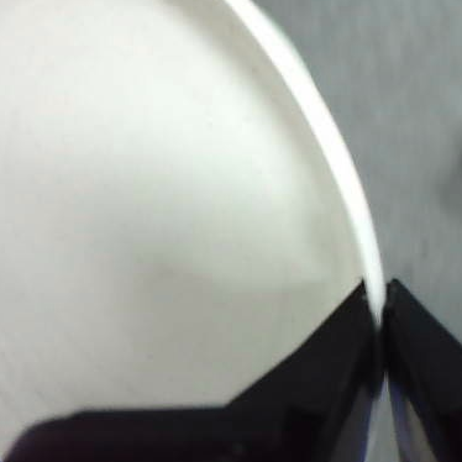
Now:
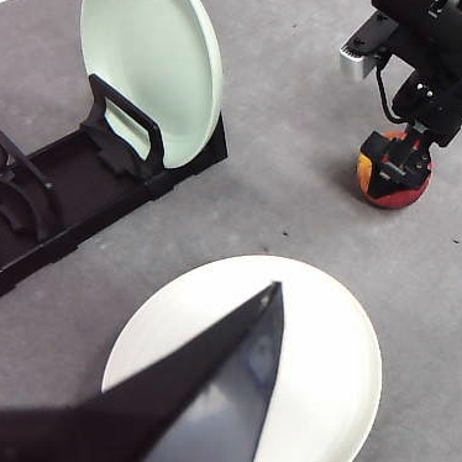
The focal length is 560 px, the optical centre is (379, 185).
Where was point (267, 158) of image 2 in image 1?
[372, 162]
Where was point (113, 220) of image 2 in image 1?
hidden
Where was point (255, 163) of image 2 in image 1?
[361, 172]
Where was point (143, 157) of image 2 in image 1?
hidden
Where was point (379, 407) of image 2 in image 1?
out of view
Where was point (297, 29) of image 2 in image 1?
out of view
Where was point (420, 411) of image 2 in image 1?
out of view
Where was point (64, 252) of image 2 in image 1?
hidden
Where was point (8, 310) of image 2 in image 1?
hidden
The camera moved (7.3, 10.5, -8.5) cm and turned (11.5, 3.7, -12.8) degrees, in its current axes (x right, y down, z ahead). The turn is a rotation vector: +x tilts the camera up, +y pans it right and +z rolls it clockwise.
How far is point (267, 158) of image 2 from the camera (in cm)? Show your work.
Same point in image 1: (372, 162)
Lens distortion: small
Without the rotation = (372, 162) rotated by (-11.5, -3.7, 12.8) degrees = (328, 269)
Shift in y = 269 - 158 = 111 px
Pixels from centre = 269 - 185 = 84 px
Depth = (focal length * move down - pixels from centre * move ahead) / shift = (560 * 10.5 - 84 * (-8.5)) / 111 = (5880 - (-714)) / 111 = 6594 / 111 = 59.4 cm
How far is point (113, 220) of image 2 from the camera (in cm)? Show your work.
Same point in image 1: hidden, so can't triangulate
Estimated depth ~ 52.0 cm
